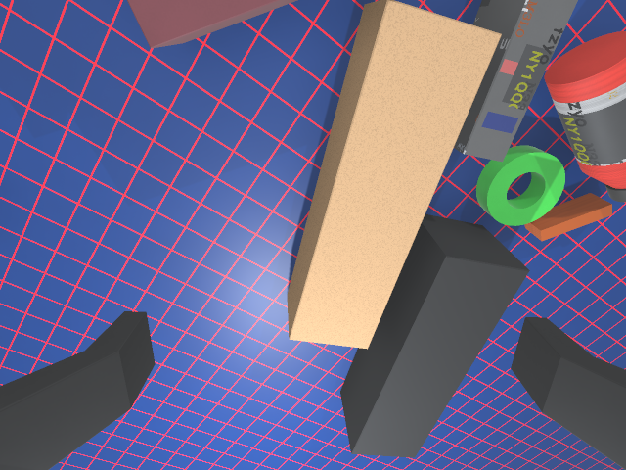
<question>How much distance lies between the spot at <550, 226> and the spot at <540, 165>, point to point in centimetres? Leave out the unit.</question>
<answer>5.7</answer>
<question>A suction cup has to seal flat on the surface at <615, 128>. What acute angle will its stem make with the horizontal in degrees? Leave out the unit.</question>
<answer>64</answer>
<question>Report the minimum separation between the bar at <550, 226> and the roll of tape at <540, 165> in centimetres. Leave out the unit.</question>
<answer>0.8</answer>
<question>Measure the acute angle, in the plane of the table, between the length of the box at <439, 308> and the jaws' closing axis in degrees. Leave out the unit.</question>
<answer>78</answer>
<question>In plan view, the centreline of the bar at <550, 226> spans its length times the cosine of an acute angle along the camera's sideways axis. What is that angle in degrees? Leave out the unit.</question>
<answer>22</answer>
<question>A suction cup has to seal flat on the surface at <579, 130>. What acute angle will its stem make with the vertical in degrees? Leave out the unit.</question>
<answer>71</answer>
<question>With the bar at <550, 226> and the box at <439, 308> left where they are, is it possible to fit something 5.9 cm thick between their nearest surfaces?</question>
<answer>No.</answer>
